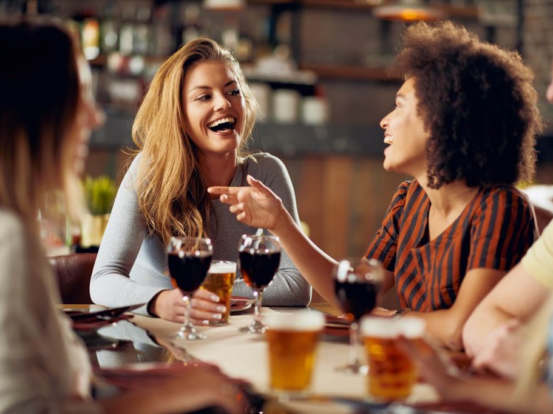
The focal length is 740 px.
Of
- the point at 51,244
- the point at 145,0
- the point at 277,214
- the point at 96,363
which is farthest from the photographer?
the point at 145,0

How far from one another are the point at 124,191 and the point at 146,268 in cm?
23

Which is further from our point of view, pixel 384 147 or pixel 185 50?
pixel 384 147

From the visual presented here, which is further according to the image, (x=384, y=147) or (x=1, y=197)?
(x=384, y=147)

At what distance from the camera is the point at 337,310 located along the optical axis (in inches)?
70.3

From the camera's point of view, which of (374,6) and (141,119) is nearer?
(141,119)

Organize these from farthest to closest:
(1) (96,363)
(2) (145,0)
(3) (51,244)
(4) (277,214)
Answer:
1. (2) (145,0)
2. (3) (51,244)
3. (4) (277,214)
4. (1) (96,363)

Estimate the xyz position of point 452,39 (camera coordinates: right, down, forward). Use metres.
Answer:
(0.42, -0.40, 1.76)

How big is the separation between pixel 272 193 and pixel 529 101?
639 mm

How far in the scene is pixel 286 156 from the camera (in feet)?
18.5

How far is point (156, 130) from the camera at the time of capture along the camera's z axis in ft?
7.24

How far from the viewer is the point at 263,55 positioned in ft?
19.4

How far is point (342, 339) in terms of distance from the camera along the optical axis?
135 centimetres

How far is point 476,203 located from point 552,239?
1.06 feet

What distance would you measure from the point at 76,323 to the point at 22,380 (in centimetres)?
66

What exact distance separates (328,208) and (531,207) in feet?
13.7

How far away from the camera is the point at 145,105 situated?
2259 mm

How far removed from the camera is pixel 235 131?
2.20 m

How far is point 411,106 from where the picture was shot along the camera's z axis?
1738 mm

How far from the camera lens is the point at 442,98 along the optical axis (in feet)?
5.52

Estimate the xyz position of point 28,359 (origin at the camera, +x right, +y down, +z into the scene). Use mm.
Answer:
(-273, 168, 818)

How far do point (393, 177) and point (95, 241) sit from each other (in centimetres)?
317

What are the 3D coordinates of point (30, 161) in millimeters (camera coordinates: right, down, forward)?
(-311, -58, 940)
